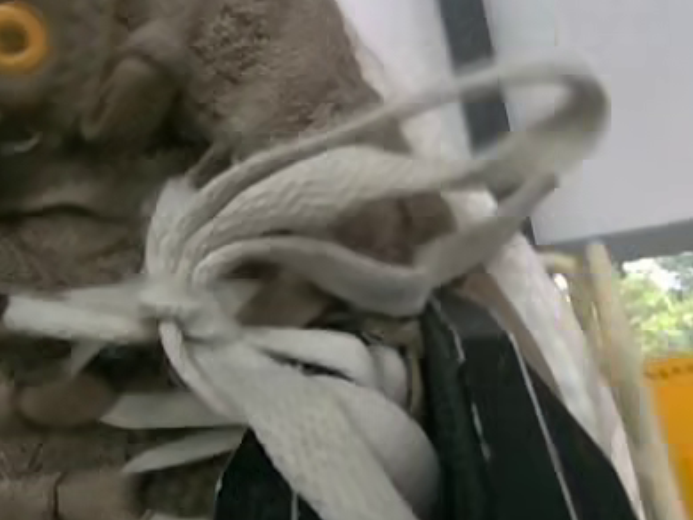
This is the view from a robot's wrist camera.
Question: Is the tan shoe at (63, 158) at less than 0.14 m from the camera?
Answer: yes

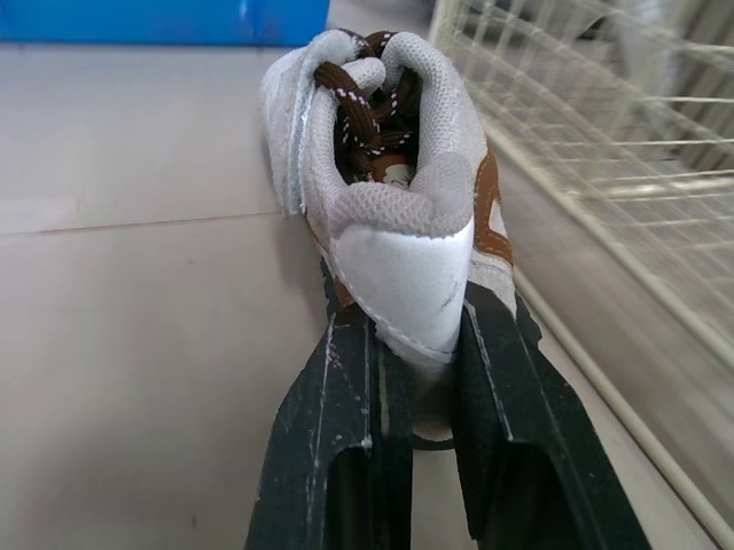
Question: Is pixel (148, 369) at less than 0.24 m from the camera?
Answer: yes

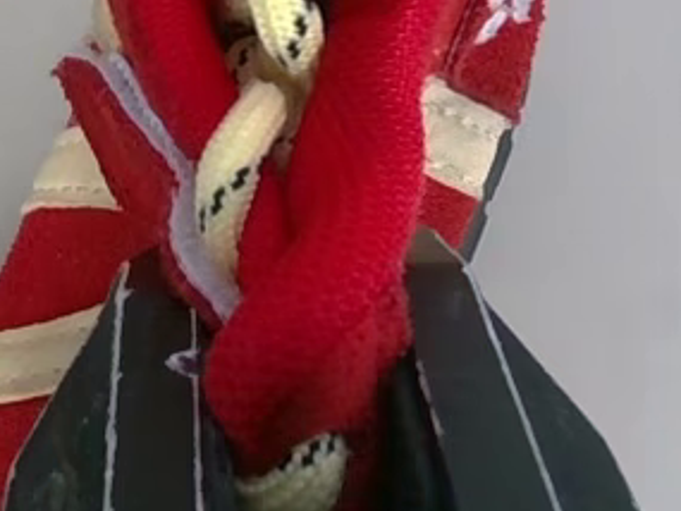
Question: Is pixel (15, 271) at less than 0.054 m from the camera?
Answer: no

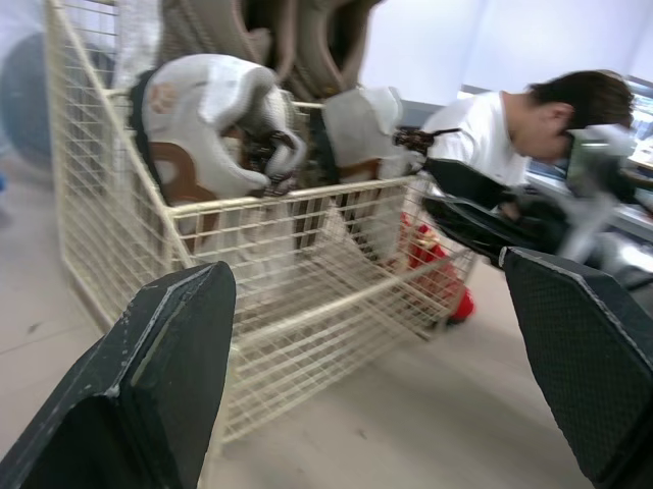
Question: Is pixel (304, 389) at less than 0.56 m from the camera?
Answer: yes

